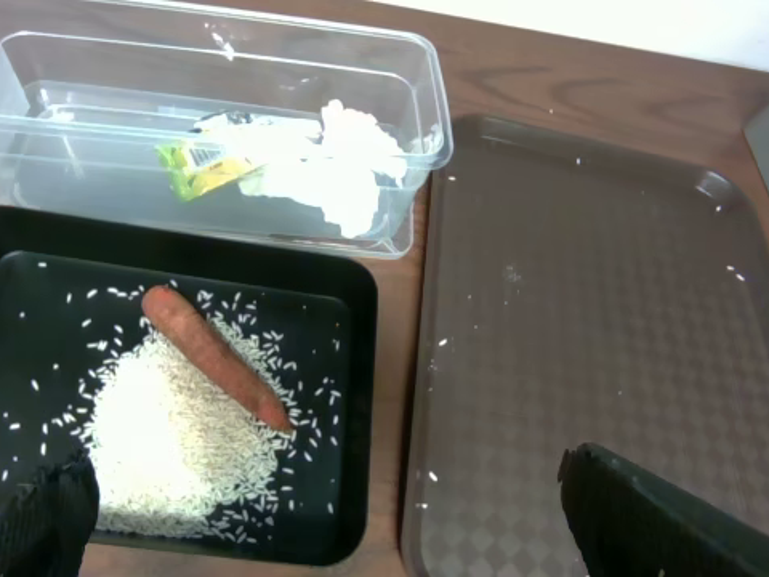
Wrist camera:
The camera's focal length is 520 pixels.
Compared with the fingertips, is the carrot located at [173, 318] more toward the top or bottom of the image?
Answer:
Top
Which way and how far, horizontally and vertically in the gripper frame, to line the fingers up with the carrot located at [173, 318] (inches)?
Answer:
Left: 4 in and down: 3 in
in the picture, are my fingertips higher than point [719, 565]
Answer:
Yes
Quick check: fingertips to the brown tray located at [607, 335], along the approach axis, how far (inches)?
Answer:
11 in
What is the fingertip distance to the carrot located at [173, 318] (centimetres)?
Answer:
24 cm
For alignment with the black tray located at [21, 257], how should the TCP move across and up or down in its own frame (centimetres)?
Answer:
Left: 21 cm and down: 7 cm
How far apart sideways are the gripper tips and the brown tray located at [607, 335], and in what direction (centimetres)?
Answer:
Right: 22 cm
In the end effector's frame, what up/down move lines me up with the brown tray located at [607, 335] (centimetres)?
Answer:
Down: 13 cm
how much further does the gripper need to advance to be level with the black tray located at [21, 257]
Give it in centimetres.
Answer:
26 cm
